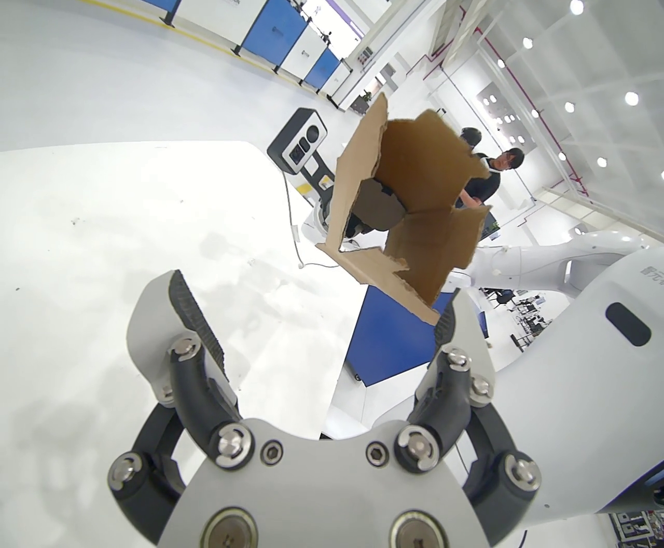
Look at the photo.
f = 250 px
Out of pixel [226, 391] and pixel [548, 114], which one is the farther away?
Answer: pixel [548, 114]
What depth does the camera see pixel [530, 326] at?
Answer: ~5.4 m
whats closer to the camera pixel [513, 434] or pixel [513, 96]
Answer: pixel [513, 434]
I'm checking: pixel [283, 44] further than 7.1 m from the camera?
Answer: no
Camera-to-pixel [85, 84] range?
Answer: ~1.3 m
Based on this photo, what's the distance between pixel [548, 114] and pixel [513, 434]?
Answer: ~8.6 m
